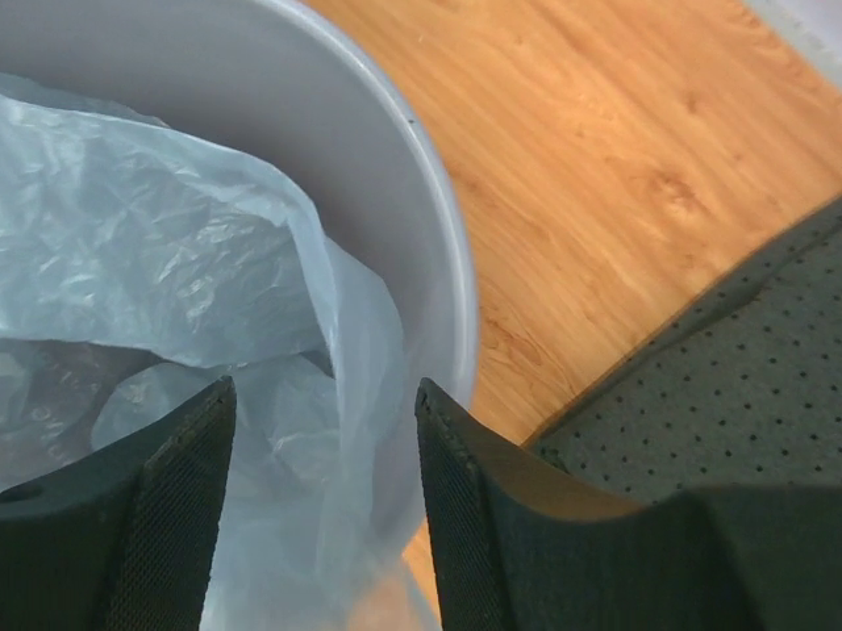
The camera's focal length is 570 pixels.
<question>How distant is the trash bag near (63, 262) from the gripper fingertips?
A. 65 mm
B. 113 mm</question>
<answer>B</answer>
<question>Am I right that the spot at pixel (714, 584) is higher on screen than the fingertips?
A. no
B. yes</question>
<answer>A</answer>
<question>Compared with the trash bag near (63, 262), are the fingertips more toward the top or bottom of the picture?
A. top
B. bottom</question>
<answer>B</answer>
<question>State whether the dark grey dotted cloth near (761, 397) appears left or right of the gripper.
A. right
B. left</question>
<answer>A</answer>
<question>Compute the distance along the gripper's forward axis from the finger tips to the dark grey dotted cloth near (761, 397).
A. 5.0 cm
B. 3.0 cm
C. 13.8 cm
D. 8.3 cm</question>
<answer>C</answer>
